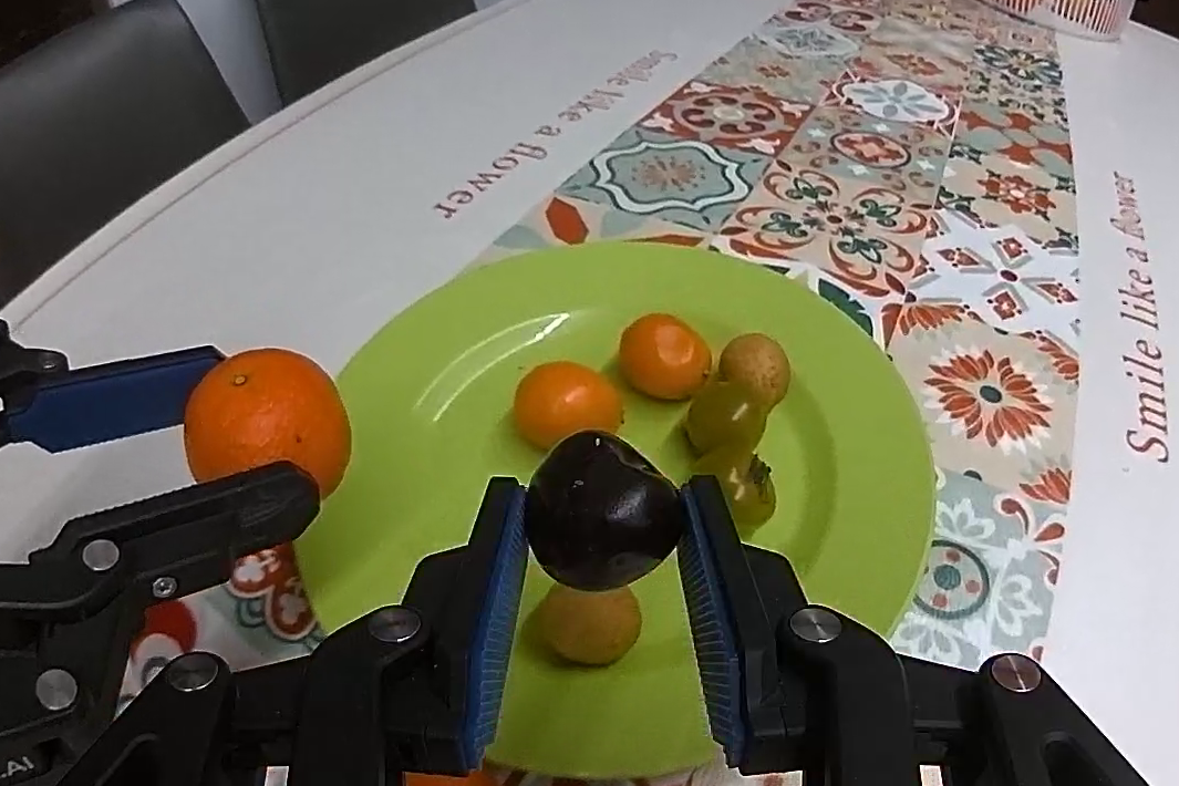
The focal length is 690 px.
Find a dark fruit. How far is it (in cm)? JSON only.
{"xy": [601, 516], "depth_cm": 10.6}
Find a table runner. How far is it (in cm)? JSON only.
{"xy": [878, 146], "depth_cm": 40.4}
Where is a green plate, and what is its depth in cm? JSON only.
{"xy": [428, 391], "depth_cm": 25.6}
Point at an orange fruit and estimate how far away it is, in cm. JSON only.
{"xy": [262, 406], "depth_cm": 12.7}
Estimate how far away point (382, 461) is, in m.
0.23
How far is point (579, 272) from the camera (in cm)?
29.3
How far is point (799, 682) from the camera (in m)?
0.07
